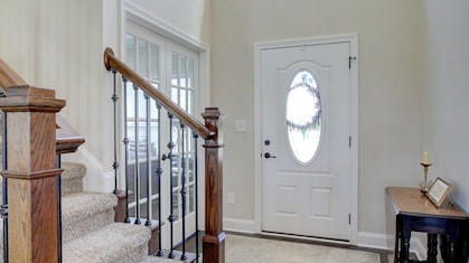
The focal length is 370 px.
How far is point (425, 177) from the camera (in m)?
2.74
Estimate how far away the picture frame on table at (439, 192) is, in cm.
235.7
